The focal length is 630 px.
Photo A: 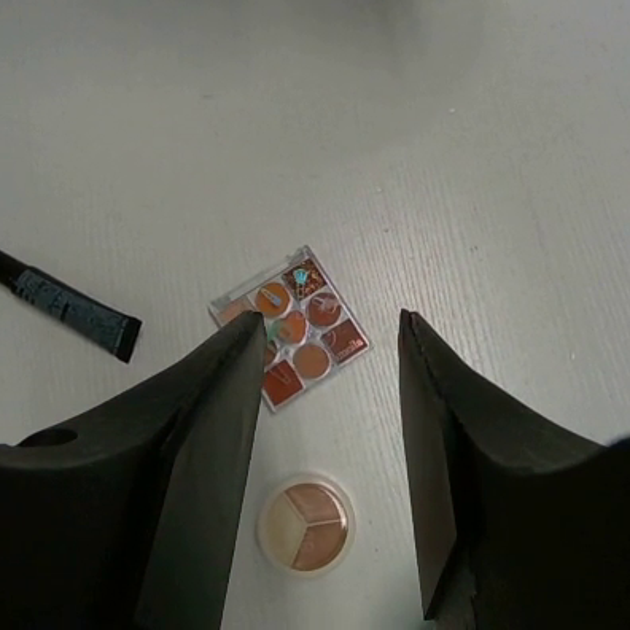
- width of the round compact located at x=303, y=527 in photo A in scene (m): 0.046
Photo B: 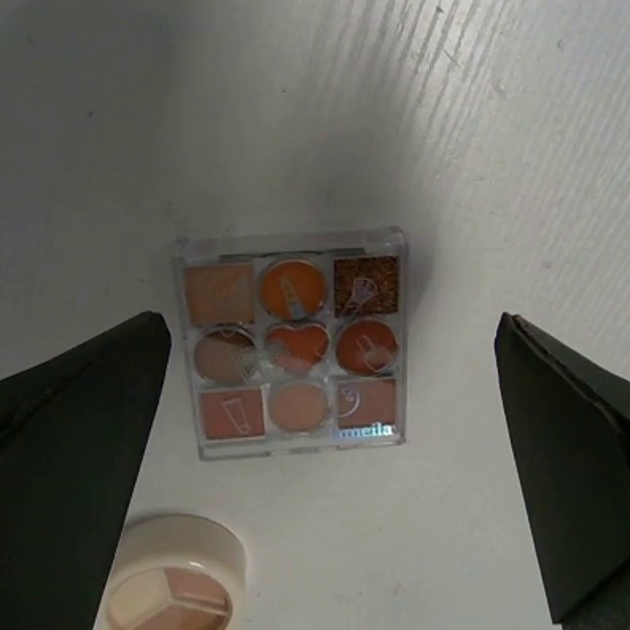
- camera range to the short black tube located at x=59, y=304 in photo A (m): 0.333
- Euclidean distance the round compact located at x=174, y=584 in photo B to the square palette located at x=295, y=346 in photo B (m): 0.094
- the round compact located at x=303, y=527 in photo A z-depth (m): 0.313
